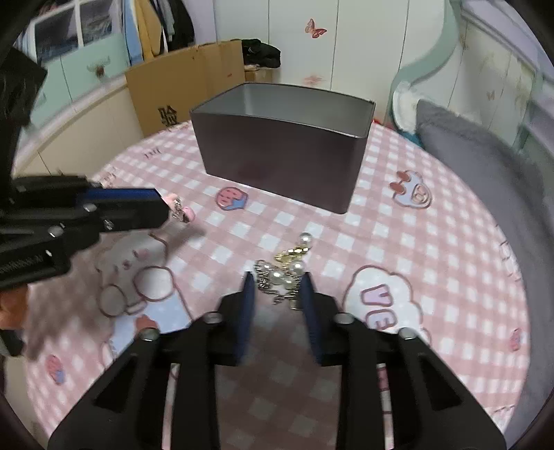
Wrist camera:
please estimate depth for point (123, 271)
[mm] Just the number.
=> 131
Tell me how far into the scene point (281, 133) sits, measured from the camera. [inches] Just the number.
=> 5.2
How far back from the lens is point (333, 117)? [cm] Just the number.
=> 19.1
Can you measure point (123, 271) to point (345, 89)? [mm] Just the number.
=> 1388
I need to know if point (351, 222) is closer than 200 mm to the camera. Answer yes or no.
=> yes
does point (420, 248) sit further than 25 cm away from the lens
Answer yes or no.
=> no
